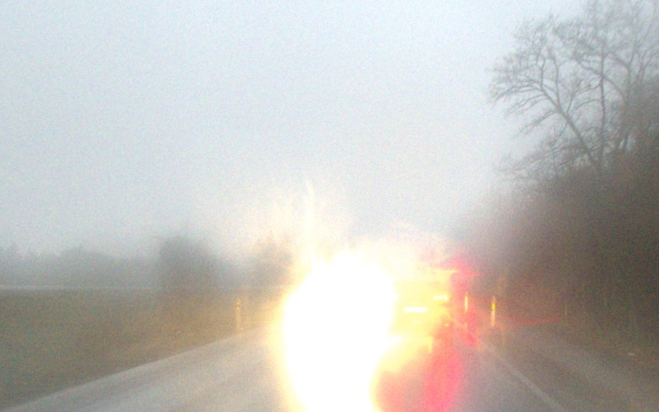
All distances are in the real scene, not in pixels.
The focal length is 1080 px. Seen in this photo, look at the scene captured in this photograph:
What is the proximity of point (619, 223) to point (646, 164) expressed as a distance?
29.6ft

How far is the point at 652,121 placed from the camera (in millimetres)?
24833

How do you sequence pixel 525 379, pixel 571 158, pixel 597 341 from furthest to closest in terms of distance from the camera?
pixel 571 158 > pixel 597 341 > pixel 525 379

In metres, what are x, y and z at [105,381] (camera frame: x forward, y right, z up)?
(18.06, -3.66, -2.75)

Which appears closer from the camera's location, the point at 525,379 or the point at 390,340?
the point at 525,379

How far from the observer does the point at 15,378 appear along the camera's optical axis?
17.7m

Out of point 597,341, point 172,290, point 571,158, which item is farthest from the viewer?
point 172,290

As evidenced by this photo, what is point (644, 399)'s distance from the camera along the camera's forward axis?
43.3ft

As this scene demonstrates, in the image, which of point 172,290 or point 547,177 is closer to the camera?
point 547,177

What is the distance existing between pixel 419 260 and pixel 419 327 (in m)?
1.43

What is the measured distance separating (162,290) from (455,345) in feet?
85.3

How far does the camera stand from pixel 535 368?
1920 centimetres

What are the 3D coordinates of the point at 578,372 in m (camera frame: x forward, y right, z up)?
(18.63, 4.37, -2.78)

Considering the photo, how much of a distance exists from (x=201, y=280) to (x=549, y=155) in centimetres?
1619

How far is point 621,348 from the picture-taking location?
28435mm

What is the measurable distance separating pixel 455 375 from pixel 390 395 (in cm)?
148

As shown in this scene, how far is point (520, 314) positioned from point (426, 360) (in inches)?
524

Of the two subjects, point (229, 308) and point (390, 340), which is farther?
point (229, 308)

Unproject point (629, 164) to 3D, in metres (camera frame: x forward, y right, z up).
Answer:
(26.16, 7.35, 1.01)

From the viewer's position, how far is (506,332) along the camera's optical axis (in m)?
36.2

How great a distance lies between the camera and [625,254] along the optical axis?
4049 centimetres

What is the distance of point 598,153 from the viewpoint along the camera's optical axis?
121 feet

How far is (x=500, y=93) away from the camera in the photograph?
39.5m
